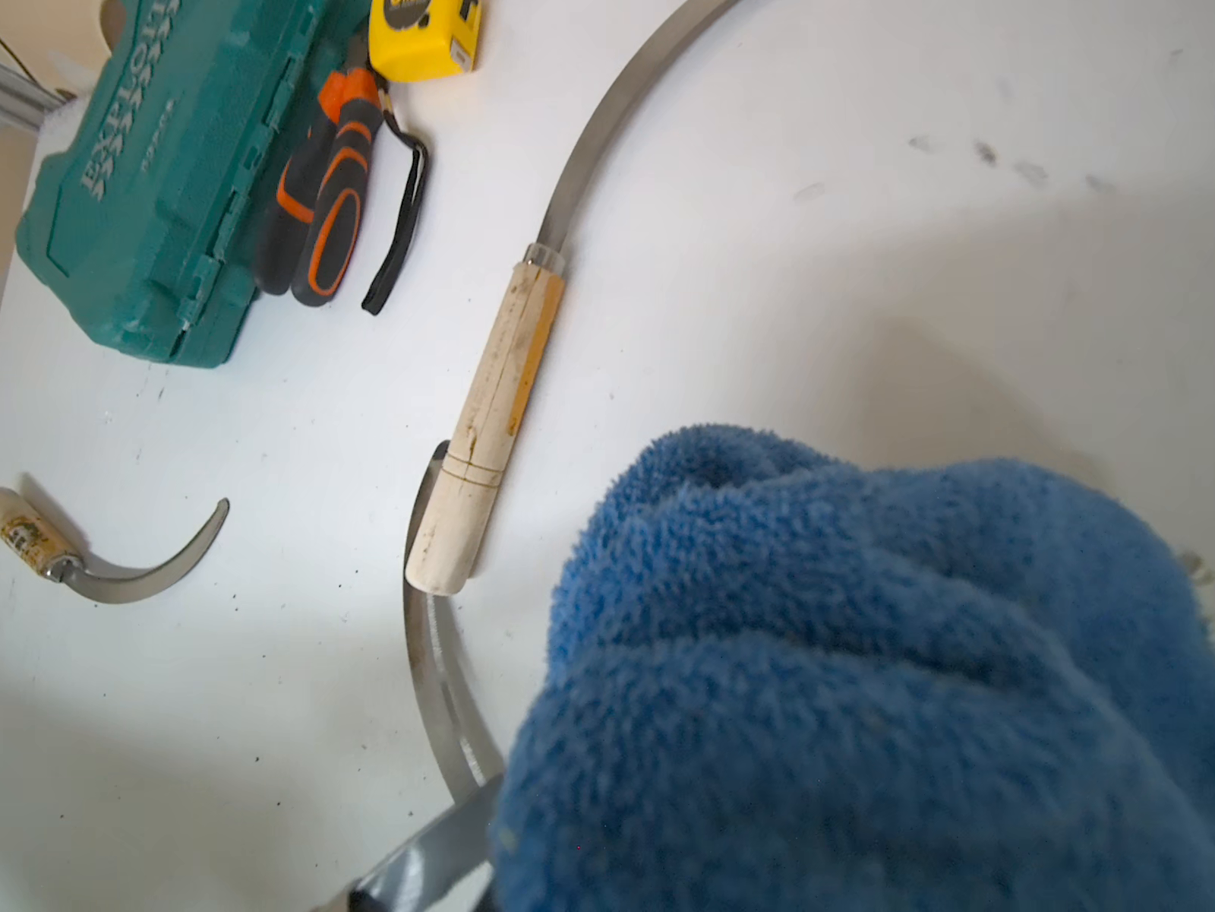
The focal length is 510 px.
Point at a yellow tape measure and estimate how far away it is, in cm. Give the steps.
Position in the image: (421, 33)
Edge pixels: (369, 41), (477, 41)
Apparent size = 477 - 369 = 108 px
Actual size: about 5.7 cm
Distance from the camera = focal length * actual size / apparent size = 510 * 5.7 / 108 = 26.9 cm
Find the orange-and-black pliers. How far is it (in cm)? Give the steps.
Position in the image: (350, 106)
Edge pixels: (308, 305), (385, 96)
Apparent size = sqrt((385 - 308)^2 + (305 - 96)^2) = 223 px
Actual size: about 11.3 cm
Distance from the camera = focal length * actual size / apparent size = 510 * 11.3 / 223 = 25.8 cm
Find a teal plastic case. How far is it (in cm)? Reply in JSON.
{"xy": [137, 232], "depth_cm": 26.6}
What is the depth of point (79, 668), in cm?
33.5
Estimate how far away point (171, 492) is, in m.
0.319
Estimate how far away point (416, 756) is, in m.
0.215
